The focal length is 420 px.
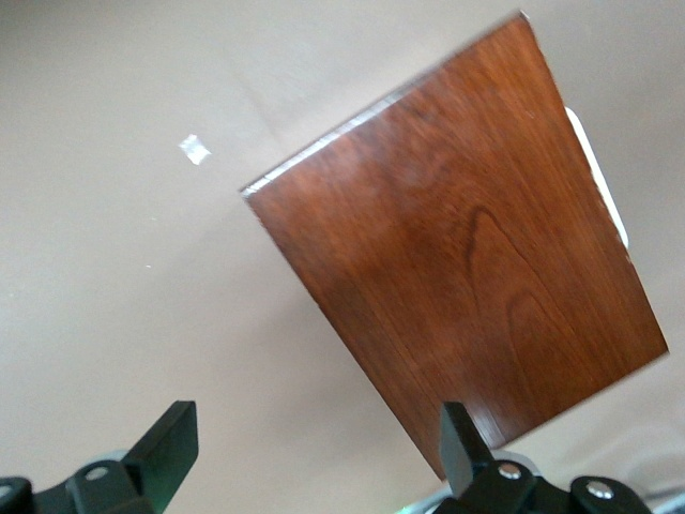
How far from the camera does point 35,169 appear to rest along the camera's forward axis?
506mm

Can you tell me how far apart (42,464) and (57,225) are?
1.201ft

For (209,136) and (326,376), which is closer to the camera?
(209,136)

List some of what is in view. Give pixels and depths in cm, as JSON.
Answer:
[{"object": "box", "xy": [471, 246], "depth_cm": 35.0}]

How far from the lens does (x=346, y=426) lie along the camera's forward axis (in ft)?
2.060

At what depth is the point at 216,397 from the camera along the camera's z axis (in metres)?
0.601

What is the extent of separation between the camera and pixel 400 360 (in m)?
0.372

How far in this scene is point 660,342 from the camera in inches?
15.25

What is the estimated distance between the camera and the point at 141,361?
1.900 ft

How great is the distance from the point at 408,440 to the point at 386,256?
41.3 cm

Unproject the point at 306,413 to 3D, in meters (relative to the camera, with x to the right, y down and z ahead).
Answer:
(-0.059, 0.227, 0.618)

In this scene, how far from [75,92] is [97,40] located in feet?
0.217

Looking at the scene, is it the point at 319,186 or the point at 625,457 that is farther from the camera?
the point at 625,457

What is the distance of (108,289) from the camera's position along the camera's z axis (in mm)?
550

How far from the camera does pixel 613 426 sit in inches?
26.22

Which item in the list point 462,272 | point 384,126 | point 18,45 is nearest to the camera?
point 384,126

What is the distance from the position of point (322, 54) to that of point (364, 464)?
58.9 cm

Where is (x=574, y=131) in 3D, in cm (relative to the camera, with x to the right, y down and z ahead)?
(18.4, -10.5, 33.1)
